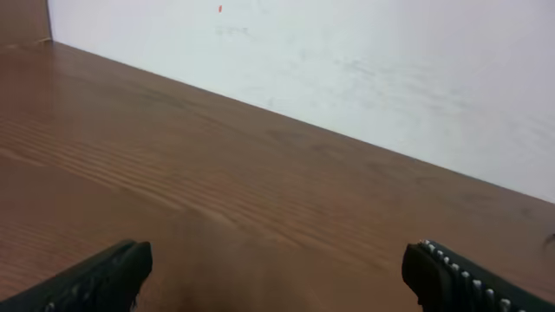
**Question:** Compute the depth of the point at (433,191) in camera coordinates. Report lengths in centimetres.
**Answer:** approximately 52.1cm

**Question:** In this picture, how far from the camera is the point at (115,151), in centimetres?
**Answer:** approximately 36.1cm

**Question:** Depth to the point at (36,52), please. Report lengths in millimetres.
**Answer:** approximately 520mm

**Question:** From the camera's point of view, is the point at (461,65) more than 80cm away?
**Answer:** nope

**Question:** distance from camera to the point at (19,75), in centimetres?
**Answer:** approximately 44.1cm

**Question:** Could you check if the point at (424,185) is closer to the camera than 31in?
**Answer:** yep

